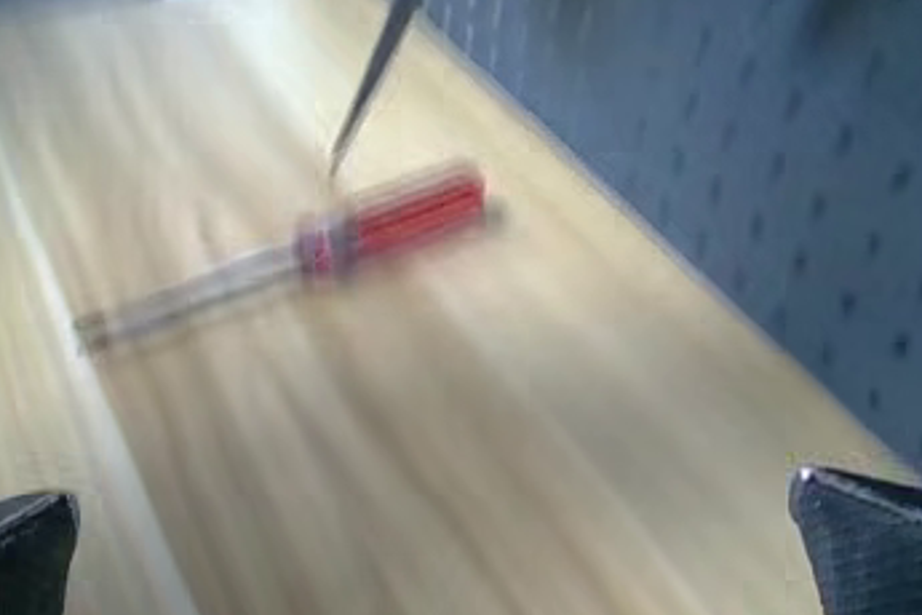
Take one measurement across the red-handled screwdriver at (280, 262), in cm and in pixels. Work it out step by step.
Physical size ~ 18.3 cm
Endpoints: (80, 338), (483, 187)
Size in the image = sqrt((483 - 80)**2 + (338 - 187)**2) = 430 px
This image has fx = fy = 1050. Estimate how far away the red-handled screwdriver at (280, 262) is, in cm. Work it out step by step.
Distance from the camera = focal length * physical size / size in the image = 1050 * 18.3 / 430 = 44.7 cm
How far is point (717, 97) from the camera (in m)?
0.388
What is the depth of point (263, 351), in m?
0.397
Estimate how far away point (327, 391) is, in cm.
38.2
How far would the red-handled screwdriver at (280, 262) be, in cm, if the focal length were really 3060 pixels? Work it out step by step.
Distance from the camera = focal length * physical size / size in the image = 3060 * 18.3 / 430 = 130.2 cm
